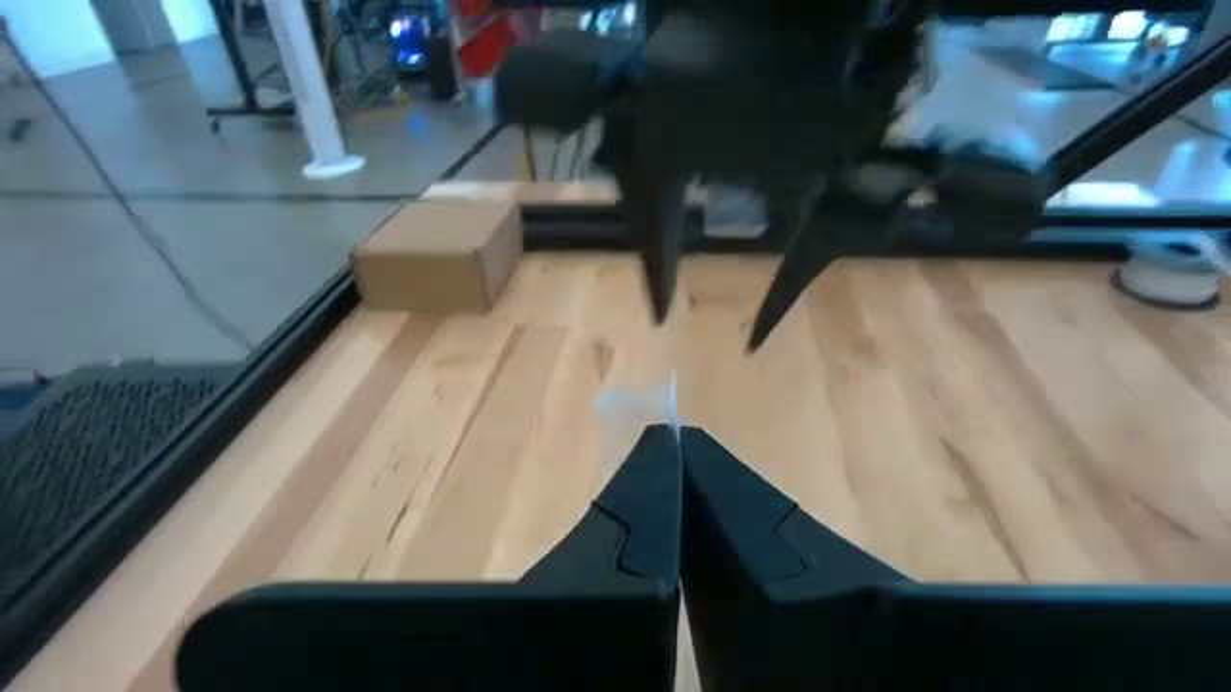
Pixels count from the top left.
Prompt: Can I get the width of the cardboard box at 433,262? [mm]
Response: 133 mm

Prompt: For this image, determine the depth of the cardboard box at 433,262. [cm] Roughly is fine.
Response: 47 cm

